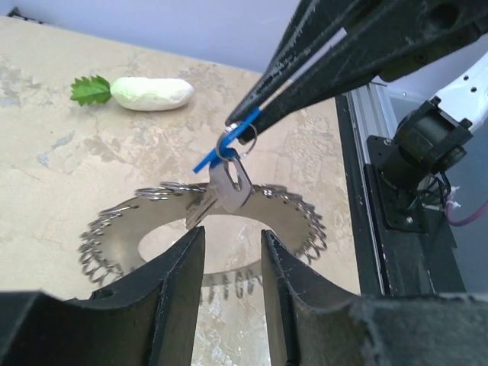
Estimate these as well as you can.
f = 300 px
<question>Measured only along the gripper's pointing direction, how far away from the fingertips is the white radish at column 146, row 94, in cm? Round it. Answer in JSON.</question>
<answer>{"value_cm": 34}</answer>
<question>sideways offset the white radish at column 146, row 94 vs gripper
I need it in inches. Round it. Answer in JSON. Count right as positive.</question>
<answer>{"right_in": -6}</answer>
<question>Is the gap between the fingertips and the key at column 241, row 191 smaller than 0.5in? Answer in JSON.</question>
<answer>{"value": false}</answer>
